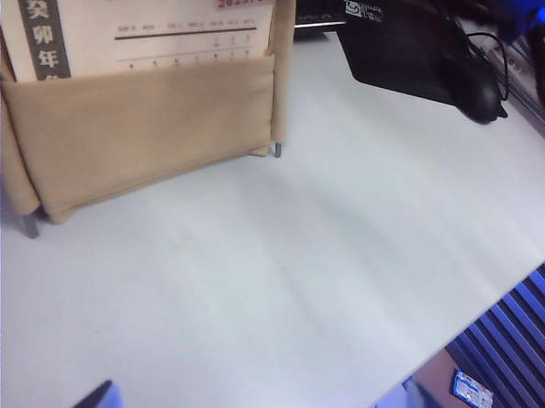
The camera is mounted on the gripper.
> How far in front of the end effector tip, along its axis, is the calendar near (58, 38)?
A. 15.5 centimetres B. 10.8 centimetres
A
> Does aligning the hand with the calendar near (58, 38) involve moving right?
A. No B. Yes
A
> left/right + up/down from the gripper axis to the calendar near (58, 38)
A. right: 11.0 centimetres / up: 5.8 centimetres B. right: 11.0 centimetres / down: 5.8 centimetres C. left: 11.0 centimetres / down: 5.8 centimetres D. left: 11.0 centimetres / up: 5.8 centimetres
D
